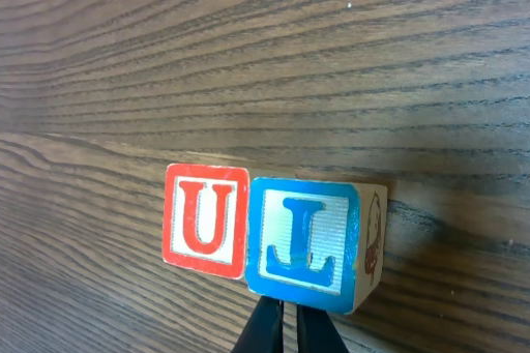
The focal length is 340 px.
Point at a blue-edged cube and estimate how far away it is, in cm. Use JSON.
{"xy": [317, 218], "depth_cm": 7.9}
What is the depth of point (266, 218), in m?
0.085
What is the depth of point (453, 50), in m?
0.096
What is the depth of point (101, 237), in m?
0.160
